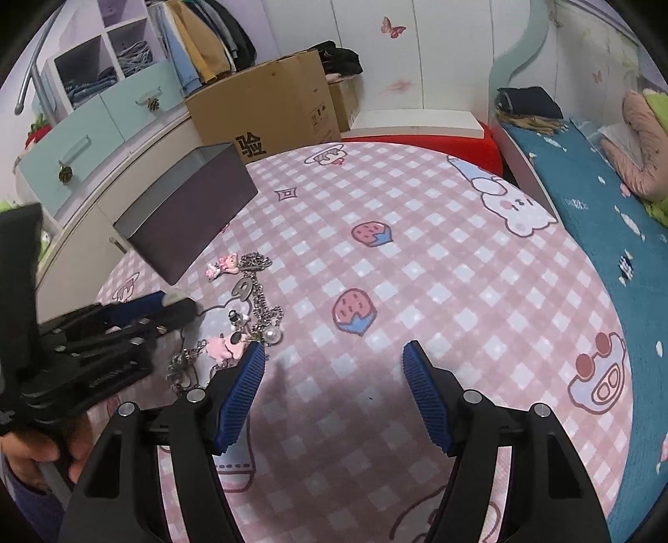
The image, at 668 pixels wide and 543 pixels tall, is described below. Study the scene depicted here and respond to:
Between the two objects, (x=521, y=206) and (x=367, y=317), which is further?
(x=521, y=206)

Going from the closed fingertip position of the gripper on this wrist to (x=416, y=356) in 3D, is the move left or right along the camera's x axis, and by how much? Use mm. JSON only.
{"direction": "right", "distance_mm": 33}

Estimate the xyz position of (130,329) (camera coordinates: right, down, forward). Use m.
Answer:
(-0.115, 0.028, 0.109)

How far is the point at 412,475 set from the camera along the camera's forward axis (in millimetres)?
94

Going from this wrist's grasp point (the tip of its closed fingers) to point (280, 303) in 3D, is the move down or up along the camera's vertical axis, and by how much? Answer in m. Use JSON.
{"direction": "up", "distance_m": 0.020}

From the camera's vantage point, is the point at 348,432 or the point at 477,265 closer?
the point at 348,432

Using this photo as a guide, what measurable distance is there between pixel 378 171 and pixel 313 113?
0.686 metres

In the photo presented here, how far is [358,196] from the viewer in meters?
0.225

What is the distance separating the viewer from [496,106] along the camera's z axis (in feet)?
2.922

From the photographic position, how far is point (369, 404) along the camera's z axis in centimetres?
12.2

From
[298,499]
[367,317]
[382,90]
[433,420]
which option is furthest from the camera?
[382,90]

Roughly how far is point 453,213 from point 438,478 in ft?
0.606

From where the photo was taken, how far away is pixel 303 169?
0.278 metres

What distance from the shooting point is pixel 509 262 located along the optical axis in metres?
0.150

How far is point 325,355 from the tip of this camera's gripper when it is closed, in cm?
1.8

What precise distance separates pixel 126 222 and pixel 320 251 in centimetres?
22.9

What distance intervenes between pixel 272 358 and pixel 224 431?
8.6 centimetres

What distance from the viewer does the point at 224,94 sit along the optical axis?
0.628 meters

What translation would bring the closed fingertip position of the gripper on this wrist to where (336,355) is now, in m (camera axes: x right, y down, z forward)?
(0.000, 0.007, 0.014)

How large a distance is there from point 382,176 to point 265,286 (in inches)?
6.05

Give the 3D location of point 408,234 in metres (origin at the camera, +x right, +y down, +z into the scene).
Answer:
(0.054, -0.033, 0.184)

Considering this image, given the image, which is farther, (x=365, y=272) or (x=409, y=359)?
(x=365, y=272)

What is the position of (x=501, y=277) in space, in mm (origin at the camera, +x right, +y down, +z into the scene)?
(109, -2, 145)

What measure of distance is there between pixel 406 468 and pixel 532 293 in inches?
5.15

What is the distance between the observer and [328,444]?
0.114 m

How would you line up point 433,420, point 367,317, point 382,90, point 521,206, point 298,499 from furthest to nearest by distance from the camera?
point 382,90 > point 521,206 > point 367,317 > point 298,499 > point 433,420

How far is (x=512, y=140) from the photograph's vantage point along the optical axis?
797 millimetres
